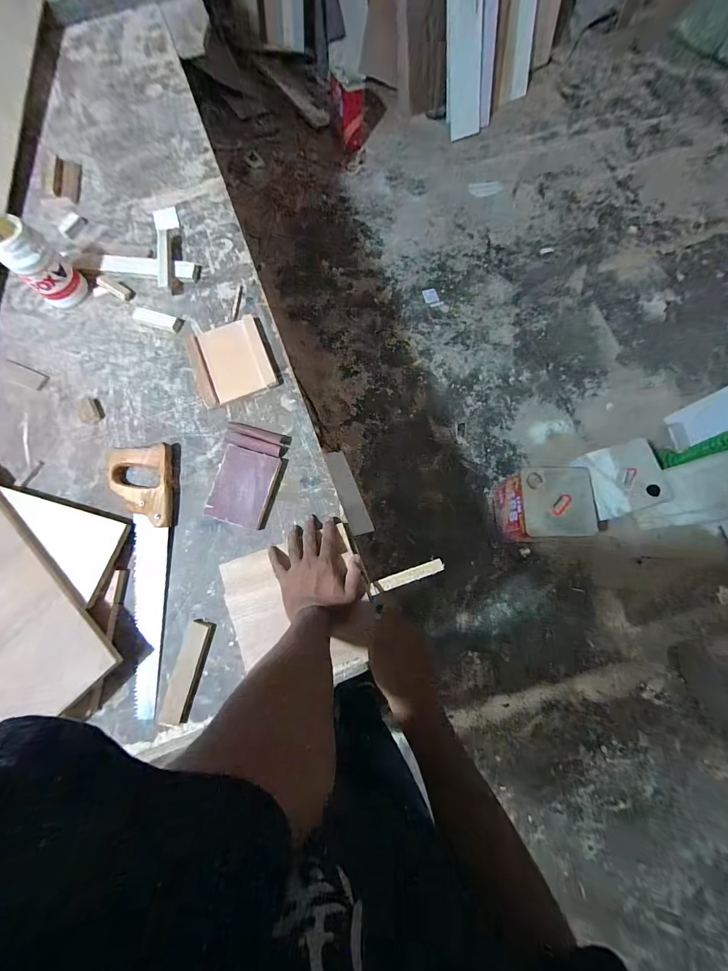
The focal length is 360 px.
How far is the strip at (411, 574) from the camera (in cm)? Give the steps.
Edges: (369, 591), (444, 563)
Actual span ~ 12.6 cm
Span in pixels = sqrt((444 - 369)**2 + (591 - 563)**2) = 80 px
Distance from the camera = focal length * actual span / span in pixels = 360 * 12.6 / 80 = 56.7 cm
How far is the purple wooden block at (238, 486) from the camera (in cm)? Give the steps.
Edges: (255, 451), (231, 525)
Actual span ~ 13.1 cm
Span in pixels = sqrt((255 - 231)**2 + (525 - 451)**2) = 78 px
Distance from the camera = focal length * actual span / span in pixels = 360 * 13.1 / 78 = 60.5 cm
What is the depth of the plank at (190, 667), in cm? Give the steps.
Edges: (203, 619), (169, 728)
Actual span ~ 17.7 cm
Span in pixels = sqrt((203 - 169)**2 + (728 - 619)**2) = 114 px
Distance from the camera = focal length * actual span / span in pixels = 360 * 17.7 / 114 = 55.9 cm
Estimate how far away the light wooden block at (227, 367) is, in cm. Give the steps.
Edges: (194, 375), (268, 351)
Actual span ~ 14.1 cm
Span in pixels = sqrt((268 - 194)**2 + (375 - 351)**2) = 78 px
Distance from the camera = focal length * actual span / span in pixels = 360 * 14.1 / 78 = 65.1 cm
